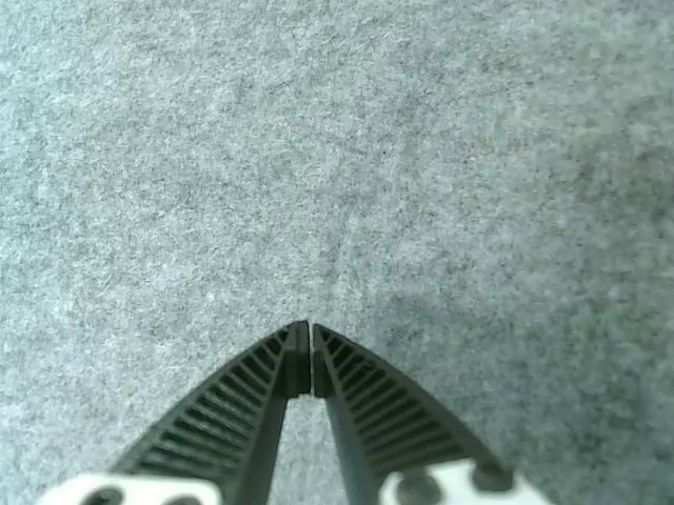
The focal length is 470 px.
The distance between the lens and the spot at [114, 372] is 0.183 metres.
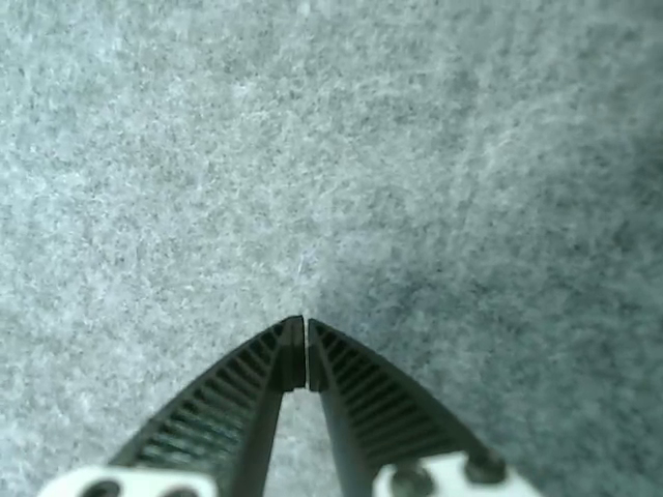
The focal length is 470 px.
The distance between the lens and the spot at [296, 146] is 0.129 metres.
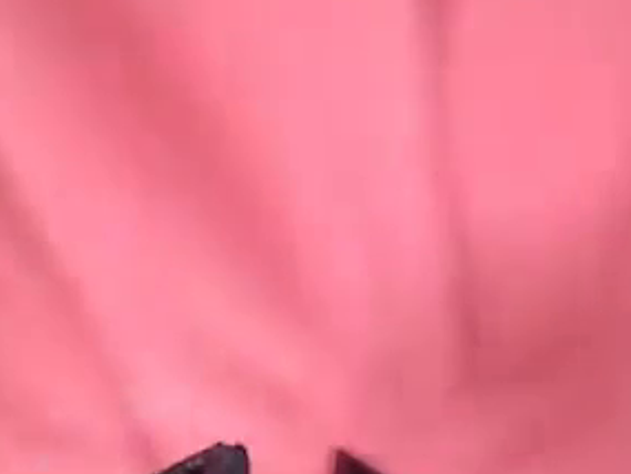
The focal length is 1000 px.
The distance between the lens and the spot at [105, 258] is 0.159 metres.
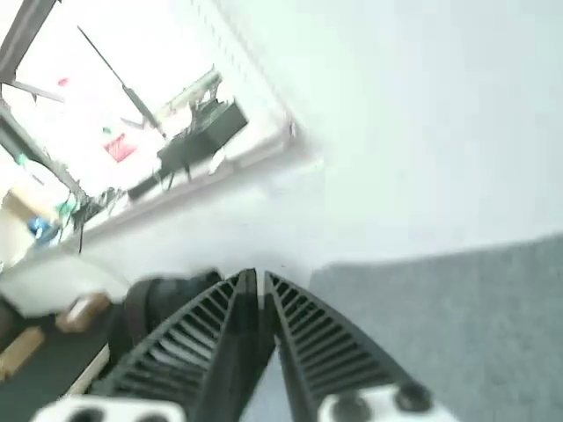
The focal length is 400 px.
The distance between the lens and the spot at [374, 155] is 0.517 metres.
